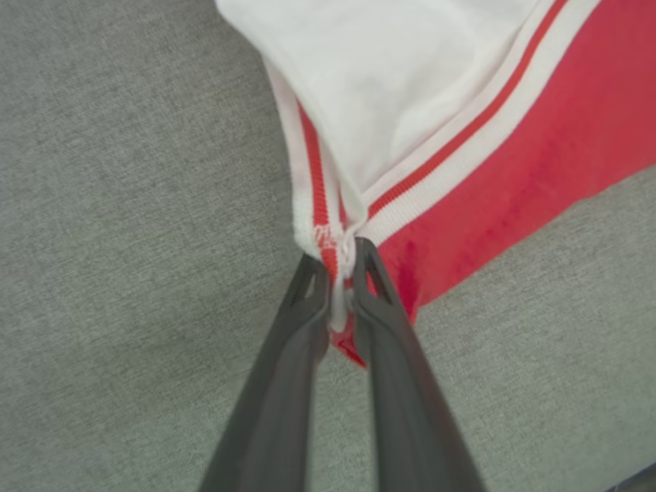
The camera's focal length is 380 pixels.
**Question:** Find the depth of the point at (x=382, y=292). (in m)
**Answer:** 0.090 m

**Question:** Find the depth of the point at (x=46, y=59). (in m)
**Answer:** 0.110 m

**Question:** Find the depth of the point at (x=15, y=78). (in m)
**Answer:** 0.110 m

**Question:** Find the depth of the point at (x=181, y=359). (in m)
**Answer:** 0.129 m

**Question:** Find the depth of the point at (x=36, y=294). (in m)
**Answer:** 0.121 m

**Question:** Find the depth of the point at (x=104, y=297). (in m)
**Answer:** 0.123 m

